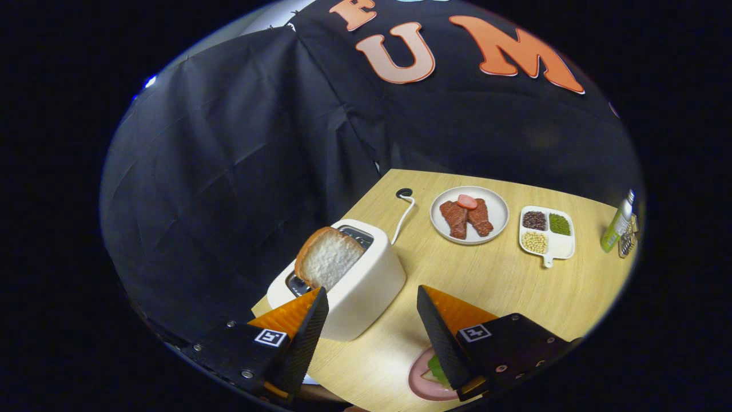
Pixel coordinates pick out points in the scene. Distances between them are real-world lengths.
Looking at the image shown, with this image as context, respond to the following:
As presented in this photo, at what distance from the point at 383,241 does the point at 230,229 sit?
676 mm

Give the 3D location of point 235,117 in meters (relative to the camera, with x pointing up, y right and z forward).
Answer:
(0.436, -0.534, 0.492)

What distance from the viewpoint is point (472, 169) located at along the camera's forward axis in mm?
647

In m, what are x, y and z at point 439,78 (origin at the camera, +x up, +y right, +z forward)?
(0.524, 0.231, 0.441)

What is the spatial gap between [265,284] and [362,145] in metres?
0.94

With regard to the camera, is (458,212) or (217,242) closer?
(458,212)

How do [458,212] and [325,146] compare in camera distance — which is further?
[325,146]

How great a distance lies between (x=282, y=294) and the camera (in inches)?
8.85

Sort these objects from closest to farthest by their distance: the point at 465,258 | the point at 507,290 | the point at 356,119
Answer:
1. the point at 507,290
2. the point at 465,258
3. the point at 356,119

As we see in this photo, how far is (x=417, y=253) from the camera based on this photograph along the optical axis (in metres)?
0.41

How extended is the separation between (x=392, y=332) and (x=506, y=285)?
0.24 metres

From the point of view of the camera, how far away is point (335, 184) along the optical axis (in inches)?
36.66

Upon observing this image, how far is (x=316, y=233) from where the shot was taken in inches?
8.86

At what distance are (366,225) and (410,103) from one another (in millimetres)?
640

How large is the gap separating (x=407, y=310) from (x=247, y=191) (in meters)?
0.72

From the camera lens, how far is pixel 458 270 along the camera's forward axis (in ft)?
1.10

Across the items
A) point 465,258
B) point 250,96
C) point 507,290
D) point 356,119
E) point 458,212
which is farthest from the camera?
point 356,119

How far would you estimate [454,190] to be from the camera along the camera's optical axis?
486 millimetres

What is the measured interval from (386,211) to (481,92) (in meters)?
0.55

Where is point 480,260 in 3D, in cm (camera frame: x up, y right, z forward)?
(-11.1, 22.4, 32.9)

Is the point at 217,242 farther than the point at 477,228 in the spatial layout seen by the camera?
Yes

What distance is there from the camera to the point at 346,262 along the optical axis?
0.787 feet

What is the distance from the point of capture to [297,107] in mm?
689
